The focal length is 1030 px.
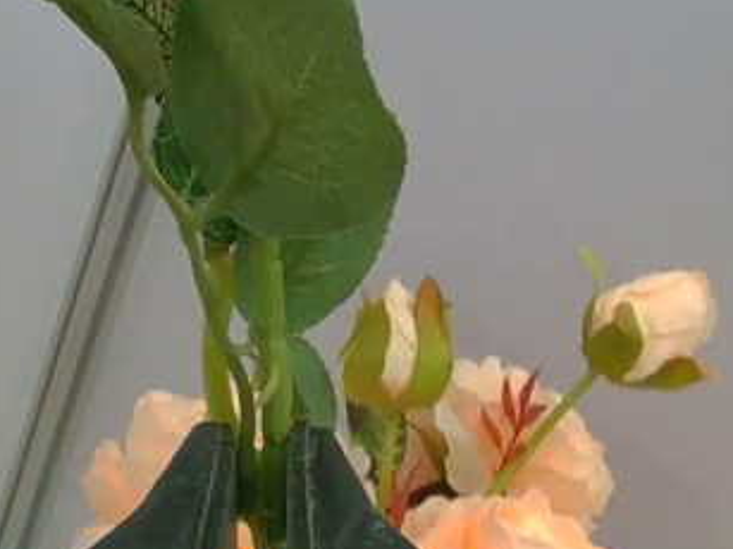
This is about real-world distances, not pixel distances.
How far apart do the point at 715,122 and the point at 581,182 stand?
55 mm

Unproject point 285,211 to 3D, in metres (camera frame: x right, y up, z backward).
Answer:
(-0.010, 0.007, -0.118)

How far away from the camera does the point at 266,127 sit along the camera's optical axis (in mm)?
112

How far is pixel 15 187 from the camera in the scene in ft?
2.12

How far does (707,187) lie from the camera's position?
0.39 m

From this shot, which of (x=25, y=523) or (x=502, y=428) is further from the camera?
(x=25, y=523)

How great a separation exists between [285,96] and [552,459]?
19.6cm

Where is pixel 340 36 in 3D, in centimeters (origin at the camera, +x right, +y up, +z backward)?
(-0.3, 2.4, -10.7)

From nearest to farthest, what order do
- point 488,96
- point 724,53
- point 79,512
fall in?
1. point 724,53
2. point 488,96
3. point 79,512

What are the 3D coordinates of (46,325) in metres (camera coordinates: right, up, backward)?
(-0.226, -0.036, -0.703)

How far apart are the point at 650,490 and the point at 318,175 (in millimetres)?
297

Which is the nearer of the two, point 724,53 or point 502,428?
point 502,428

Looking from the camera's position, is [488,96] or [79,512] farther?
[79,512]

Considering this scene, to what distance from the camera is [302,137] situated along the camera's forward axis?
0.371 ft

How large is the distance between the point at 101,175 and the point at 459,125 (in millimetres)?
299

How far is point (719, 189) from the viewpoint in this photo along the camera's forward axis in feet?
1.26

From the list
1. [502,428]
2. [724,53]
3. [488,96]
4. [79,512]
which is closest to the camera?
[502,428]

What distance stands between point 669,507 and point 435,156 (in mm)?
191

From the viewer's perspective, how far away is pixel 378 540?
0.326 feet

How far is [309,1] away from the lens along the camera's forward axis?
10.5 cm

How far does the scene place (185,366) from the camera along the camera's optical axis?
61.9cm

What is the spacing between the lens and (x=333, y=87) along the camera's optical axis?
11.0 centimetres

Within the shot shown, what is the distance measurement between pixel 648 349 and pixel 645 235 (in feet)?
0.53
